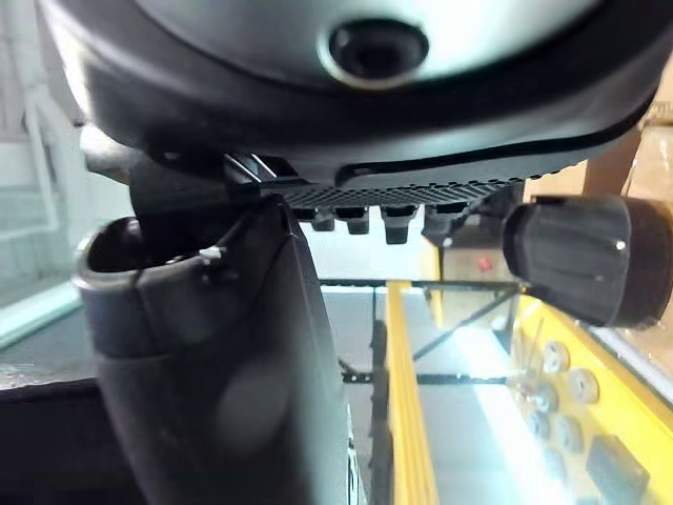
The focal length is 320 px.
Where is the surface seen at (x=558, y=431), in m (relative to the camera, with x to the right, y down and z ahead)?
(0.577, 0.459, 0.844)

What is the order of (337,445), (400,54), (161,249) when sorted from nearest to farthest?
(400,54)
(161,249)
(337,445)

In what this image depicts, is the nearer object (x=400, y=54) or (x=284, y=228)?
(x=400, y=54)

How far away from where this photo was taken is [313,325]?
0.246ft

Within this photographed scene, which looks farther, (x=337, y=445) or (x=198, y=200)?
(x=337, y=445)

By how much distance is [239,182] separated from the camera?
63 mm

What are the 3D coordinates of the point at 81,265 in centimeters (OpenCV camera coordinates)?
(-4.4, 0.1, 5.4)

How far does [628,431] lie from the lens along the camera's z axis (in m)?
0.646

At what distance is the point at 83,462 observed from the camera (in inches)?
2.62

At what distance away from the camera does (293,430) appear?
6.7 cm

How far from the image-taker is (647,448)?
1.959 ft

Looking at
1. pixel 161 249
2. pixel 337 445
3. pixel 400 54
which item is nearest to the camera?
pixel 400 54

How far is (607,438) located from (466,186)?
3.029ft

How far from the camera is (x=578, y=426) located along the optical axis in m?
0.775

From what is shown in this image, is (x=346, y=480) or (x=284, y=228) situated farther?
(x=346, y=480)

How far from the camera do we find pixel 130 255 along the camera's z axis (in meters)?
0.063

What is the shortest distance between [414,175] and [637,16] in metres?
0.038

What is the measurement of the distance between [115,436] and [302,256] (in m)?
0.054

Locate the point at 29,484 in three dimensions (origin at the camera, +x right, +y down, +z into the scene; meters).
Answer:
(-0.071, 0.051, 0.069)

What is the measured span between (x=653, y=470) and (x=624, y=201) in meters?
0.626

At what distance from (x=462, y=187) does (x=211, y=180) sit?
0.059 metres

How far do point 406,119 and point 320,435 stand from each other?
70mm

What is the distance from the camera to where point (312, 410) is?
0.072 meters
